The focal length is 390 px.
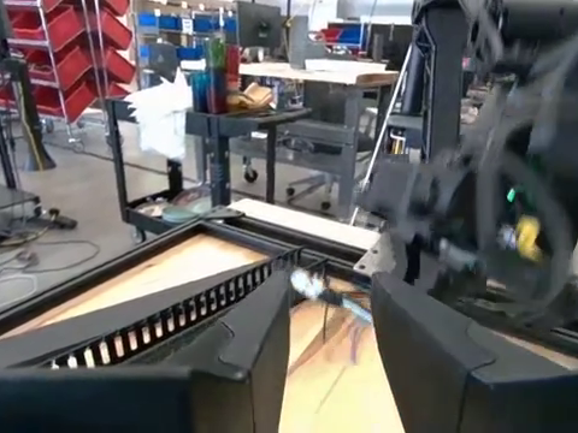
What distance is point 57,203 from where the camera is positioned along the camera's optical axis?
2.860m

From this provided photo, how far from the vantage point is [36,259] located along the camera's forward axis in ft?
7.056

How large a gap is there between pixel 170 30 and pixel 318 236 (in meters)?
5.618

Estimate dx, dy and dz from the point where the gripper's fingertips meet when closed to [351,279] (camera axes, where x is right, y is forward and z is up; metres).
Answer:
(0.076, 0.443, -0.070)

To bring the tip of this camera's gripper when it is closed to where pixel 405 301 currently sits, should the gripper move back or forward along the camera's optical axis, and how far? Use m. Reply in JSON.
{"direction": "back", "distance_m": 0.025}

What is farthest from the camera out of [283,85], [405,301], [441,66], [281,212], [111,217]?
[111,217]

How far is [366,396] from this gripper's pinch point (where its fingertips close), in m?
0.315

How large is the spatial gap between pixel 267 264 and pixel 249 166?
2.832 meters

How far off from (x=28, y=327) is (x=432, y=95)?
0.547m

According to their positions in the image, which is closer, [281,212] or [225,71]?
[281,212]

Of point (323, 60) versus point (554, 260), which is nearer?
point (554, 260)

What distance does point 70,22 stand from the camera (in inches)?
142.00

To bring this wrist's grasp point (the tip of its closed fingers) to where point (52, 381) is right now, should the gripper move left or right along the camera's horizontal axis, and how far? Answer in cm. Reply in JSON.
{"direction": "left", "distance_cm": 3.3}

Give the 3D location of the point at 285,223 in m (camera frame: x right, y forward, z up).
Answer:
(-0.005, 0.715, -0.012)

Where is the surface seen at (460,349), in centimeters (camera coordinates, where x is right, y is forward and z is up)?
(2.8, 6.2, -2.2)

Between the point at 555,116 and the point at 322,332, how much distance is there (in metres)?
0.336

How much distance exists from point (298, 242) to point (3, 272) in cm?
204.8

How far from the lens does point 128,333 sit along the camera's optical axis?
0.380m

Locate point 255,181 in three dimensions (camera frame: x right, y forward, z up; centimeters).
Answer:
(-26.7, 319.8, 29.0)

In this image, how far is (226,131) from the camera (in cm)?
164.1

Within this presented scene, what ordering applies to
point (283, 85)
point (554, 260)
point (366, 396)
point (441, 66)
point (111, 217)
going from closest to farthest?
point (554, 260), point (366, 396), point (441, 66), point (283, 85), point (111, 217)

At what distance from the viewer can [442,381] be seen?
0.065 metres

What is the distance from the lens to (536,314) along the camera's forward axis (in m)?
0.220

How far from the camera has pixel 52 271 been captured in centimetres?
205.6

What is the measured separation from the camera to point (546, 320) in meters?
0.224

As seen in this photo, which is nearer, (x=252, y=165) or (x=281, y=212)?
(x=281, y=212)

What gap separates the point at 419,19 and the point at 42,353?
55.7 centimetres
